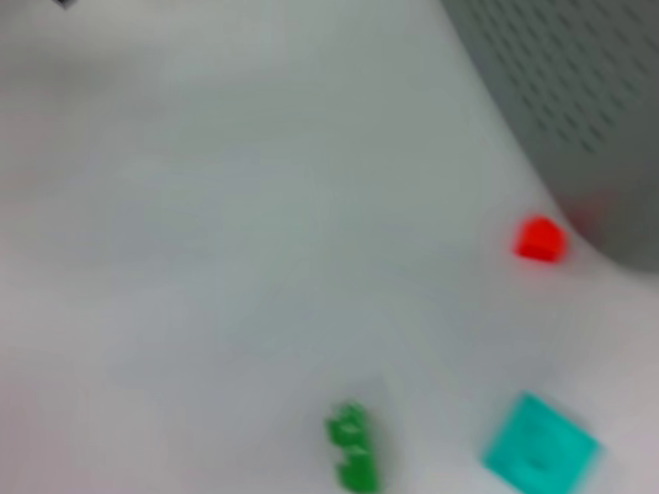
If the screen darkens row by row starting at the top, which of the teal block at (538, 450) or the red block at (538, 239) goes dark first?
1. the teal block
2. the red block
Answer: 2.
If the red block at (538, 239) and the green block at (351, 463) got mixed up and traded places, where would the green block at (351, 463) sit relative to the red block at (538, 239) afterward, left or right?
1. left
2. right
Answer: 2.
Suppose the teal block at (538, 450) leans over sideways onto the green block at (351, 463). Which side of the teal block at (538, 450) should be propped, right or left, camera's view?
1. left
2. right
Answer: 1.
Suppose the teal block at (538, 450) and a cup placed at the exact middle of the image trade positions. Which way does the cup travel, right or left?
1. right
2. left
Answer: 1.
